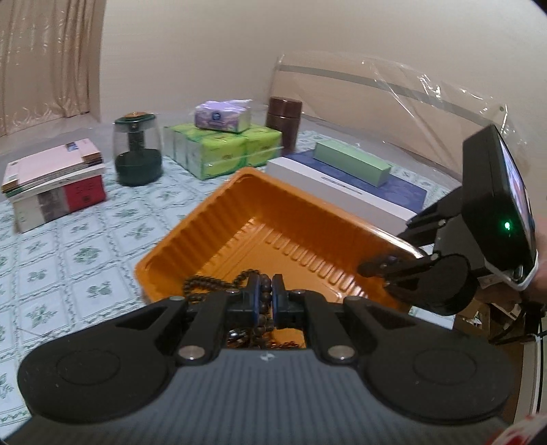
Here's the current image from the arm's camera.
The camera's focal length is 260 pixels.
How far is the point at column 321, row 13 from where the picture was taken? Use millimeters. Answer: around 1294 millimeters
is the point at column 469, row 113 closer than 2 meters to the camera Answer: yes
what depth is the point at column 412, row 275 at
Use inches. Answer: around 6.9 inches
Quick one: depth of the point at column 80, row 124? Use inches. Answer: around 45.0 inches
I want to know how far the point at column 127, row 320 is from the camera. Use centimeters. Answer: around 7.2 centimeters
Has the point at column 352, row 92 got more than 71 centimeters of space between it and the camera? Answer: yes
